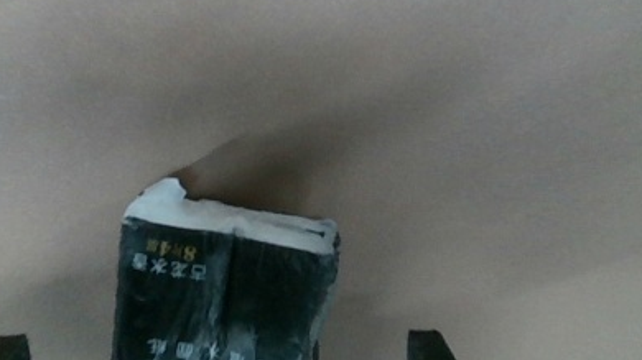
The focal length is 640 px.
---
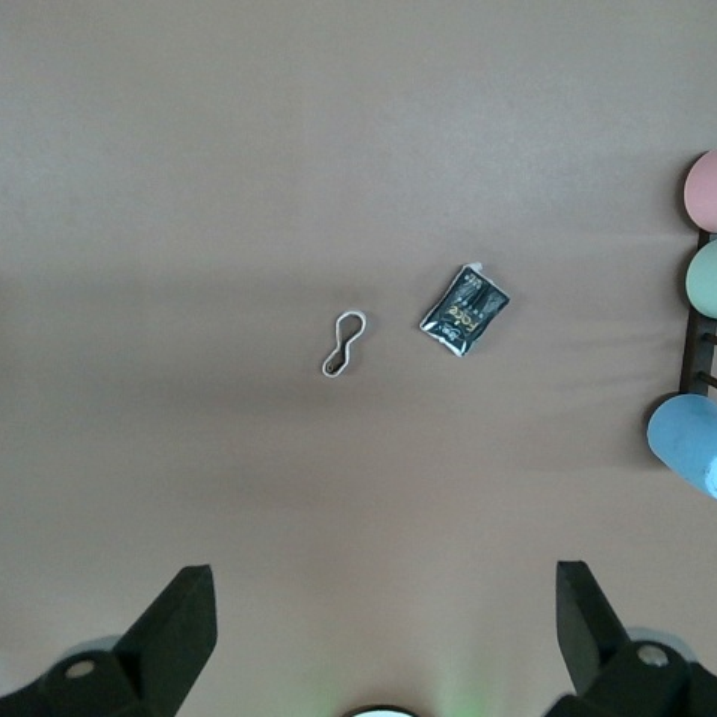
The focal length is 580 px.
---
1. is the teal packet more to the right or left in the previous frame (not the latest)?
Left
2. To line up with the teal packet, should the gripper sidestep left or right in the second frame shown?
Right
